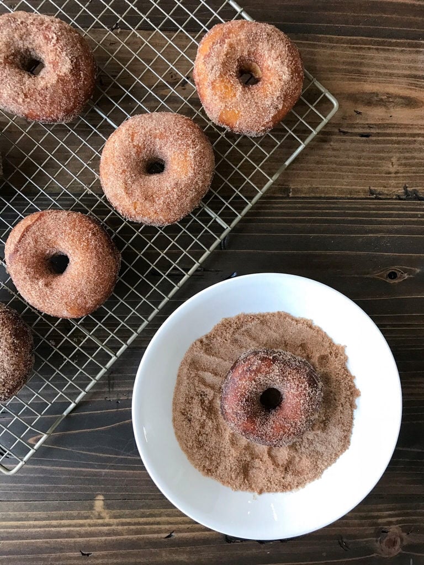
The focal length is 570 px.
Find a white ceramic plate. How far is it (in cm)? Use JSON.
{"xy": [335, 476], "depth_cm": 43.5}
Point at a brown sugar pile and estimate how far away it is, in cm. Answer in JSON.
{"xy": [245, 452], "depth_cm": 43.9}
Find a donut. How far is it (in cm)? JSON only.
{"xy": [62, 262], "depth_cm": 45.3}
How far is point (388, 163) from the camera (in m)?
0.468
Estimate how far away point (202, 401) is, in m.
0.440
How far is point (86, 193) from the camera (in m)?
0.454
